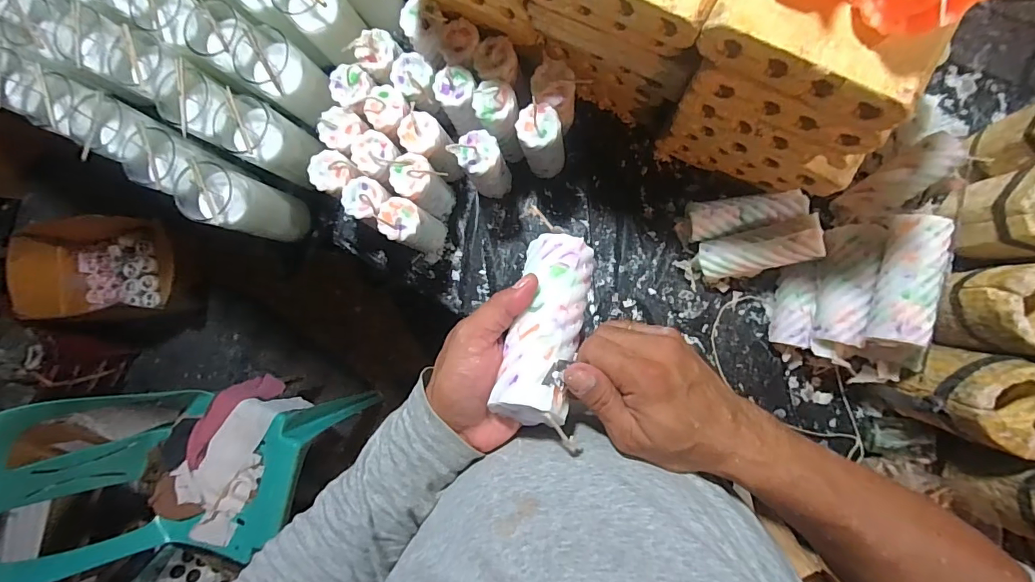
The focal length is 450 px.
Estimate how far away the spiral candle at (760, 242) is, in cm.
56.1
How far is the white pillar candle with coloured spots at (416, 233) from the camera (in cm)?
60.4
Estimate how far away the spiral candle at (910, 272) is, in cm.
47.8
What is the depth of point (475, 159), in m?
0.557
